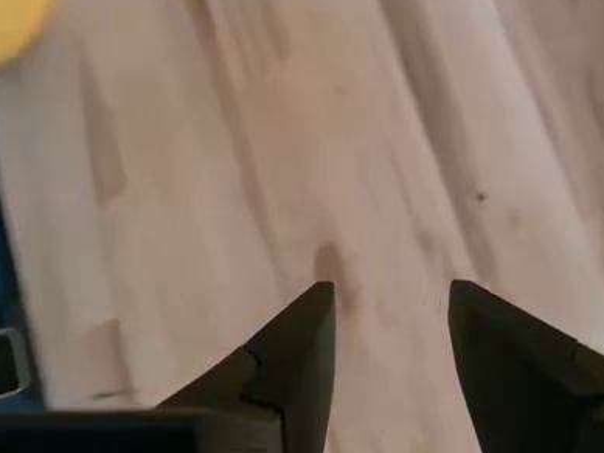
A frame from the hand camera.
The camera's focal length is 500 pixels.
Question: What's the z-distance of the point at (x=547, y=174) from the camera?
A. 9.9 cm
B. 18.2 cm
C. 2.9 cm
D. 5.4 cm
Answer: B

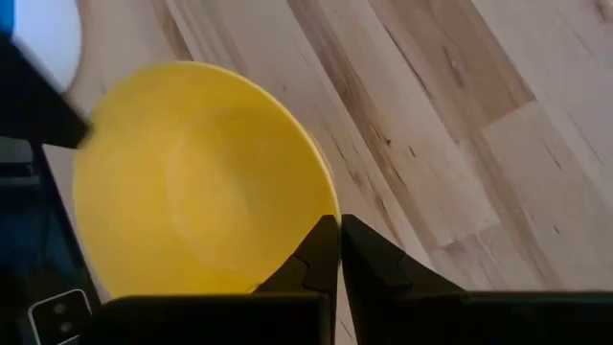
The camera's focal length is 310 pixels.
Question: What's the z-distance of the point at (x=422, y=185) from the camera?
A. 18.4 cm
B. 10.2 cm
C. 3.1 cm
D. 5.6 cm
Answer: A

